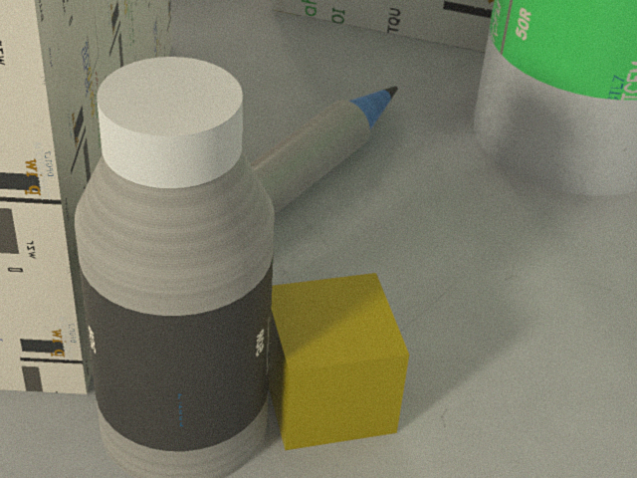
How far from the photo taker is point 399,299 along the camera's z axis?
32.8 centimetres

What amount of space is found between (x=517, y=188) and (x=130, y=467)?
0.574ft

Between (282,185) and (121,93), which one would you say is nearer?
(121,93)

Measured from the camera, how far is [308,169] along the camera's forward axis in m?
0.35

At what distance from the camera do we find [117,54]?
1.022ft

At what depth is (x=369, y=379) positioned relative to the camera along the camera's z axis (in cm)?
27.1

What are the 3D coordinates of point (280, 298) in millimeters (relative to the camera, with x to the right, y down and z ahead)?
(-10, 16, 281)

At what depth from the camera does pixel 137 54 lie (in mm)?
348

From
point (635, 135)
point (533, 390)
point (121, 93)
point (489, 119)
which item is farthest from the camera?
point (489, 119)

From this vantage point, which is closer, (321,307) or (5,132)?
(5,132)

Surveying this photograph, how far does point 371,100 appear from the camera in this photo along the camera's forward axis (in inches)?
15.23

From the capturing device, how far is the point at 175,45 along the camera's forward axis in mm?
436

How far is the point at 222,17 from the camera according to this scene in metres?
0.46

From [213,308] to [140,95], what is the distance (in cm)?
4.9

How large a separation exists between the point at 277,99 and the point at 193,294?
0.19m

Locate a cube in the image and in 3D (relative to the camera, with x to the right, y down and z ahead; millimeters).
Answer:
(334, 360), at (4, 30, 265)

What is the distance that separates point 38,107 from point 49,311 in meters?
0.06

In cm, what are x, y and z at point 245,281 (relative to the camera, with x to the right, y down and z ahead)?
(-1.6, 0.9, 23.4)
